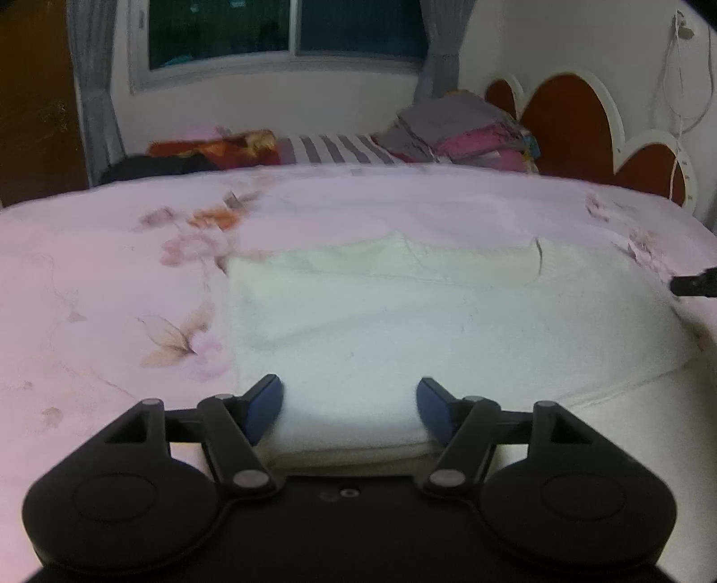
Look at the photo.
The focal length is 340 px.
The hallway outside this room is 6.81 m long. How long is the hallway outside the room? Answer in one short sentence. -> The hallway is 6.81 m long.
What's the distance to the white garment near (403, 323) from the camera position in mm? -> 201
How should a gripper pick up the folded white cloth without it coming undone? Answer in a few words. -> Pinch all the layers together gently.
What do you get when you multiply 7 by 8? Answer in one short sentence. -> Seven times eight is 56.
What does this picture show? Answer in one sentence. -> A black gripper faces a folded white cloth on a pink floral bedspread, with a window, curtains and a headboard in the background.
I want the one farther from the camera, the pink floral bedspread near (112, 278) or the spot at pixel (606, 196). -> spot at pixel (606, 196)
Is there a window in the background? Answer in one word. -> Yes
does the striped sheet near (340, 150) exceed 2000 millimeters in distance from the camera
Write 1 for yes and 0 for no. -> 0
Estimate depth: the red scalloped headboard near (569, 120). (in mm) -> 1069
